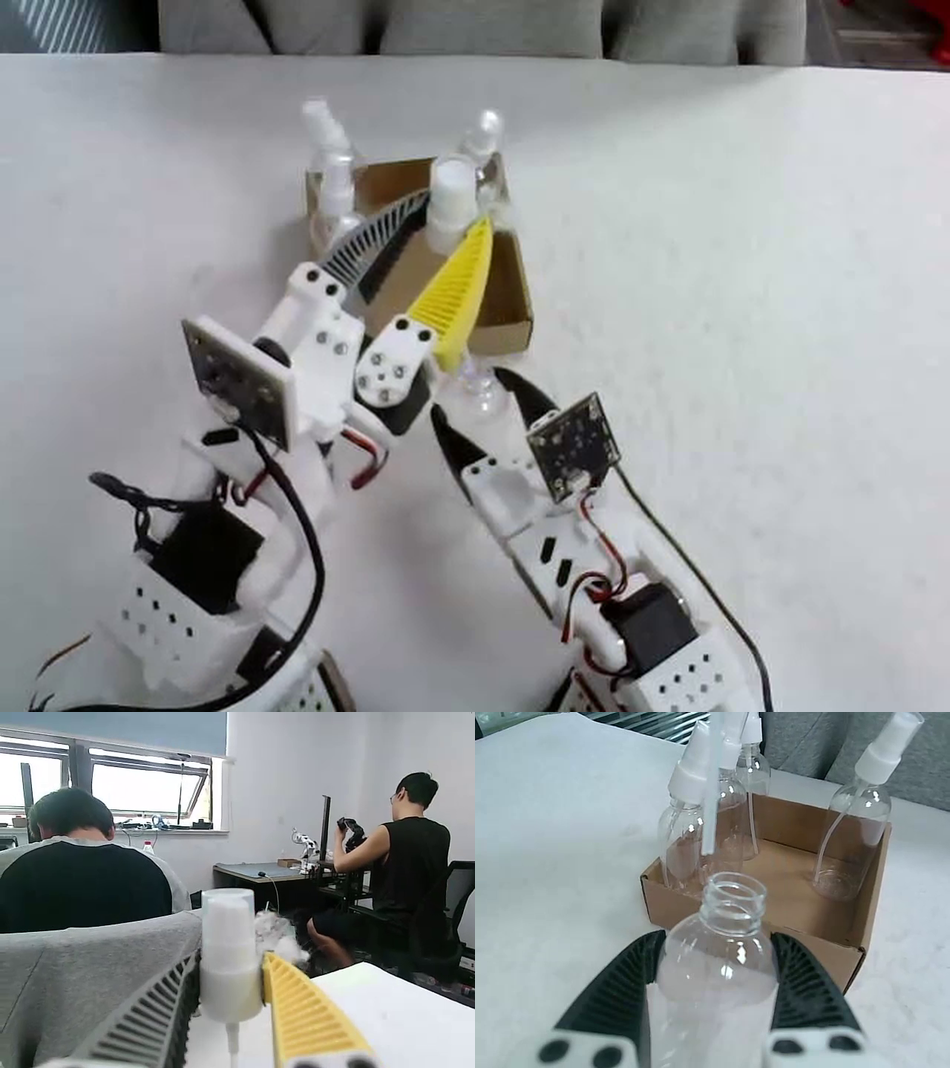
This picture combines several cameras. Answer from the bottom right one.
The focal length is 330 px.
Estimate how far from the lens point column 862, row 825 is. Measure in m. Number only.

0.238

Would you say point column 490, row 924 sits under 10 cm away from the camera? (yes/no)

No

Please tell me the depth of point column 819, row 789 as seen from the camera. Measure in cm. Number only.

43.6

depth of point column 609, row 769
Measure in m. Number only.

0.479

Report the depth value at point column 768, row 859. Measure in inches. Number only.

12.9

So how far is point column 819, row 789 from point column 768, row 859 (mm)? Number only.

170

